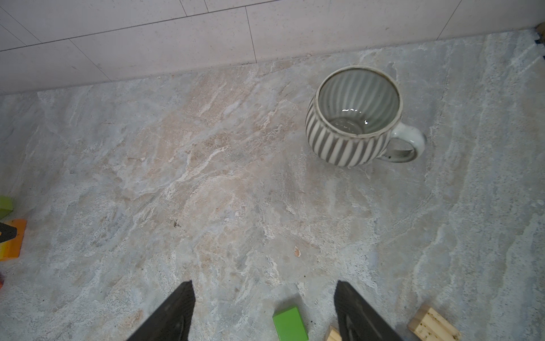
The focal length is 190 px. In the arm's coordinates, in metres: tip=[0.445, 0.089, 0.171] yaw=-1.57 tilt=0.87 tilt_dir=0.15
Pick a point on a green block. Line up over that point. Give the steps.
Green block: at (289, 324)
Where the gripper would land: (283, 277)
Offset right in the picture ~ 0.006 m
Offset up in the picture ~ -0.042 m
Picture right, in the arm's axes = (cos(yaw), sin(yaw)) = (cos(-1.57), sin(-1.57)) = (0.001, -1.000)
Picture up, in the arm's axes = (-sin(yaw), cos(yaw)) = (1.000, 0.001)
Move = offset right * picture right + offset up * picture up = 0.006 * (0.001, -1.000) + (-0.042) * (1.000, 0.001) = (-0.042, -0.006) m
Target = tip + move = (0.445, 0.089) + (-0.042, -0.006) = (0.403, 0.083) m
Length of the move = sqrt((-0.042)**2 + (-0.006)**2) = 0.042 m
Lined up before the move (within 0.02 m)? 0.042 >= 0.02, so no
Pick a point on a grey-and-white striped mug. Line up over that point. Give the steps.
Grey-and-white striped mug: at (350, 141)
Where the gripper would land: (283, 277)
Offset right in the picture ~ 0.082 m
Offset up in the picture ~ 0.122 m
Picture right, in the arm's axes = (cos(yaw), sin(yaw)) = (cos(-1.57), sin(-1.57)) = (0.001, -1.000)
Picture up, in the arm's axes = (-sin(yaw), cos(yaw)) = (1.000, 0.001)
Move = offset right * picture right + offset up * picture up = 0.082 * (0.001, -1.000) + 0.122 * (1.000, 0.001) = (0.122, -0.082) m
Target = tip + move = (0.445, 0.089) + (0.122, -0.082) = (0.567, 0.007) m
Length of the move = sqrt(0.122**2 + (-0.082)**2) = 0.147 m
Lined up before the move (within 0.02 m)? 0.147 >= 0.02, so no
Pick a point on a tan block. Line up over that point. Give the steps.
Tan block: at (433, 324)
Where the gripper would land: (283, 277)
Offset right in the picture ~ 0.147 m
Offset up in the picture ~ -0.039 m
Picture right, in the arm's axes = (cos(yaw), sin(yaw)) = (cos(-1.57), sin(-1.57)) = (0.001, -1.000)
Picture up, in the arm's axes = (-sin(yaw), cos(yaw)) = (1.000, 0.001)
Move = offset right * picture right + offset up * picture up = 0.147 * (0.001, -1.000) + (-0.039) * (1.000, 0.001) = (-0.039, -0.147) m
Target = tip + move = (0.445, 0.089) + (-0.039, -0.147) = (0.406, -0.058) m
Length of the move = sqrt((-0.039)**2 + (-0.147)**2) = 0.152 m
Lined up before the move (within 0.02 m)? 0.152 >= 0.02, so no
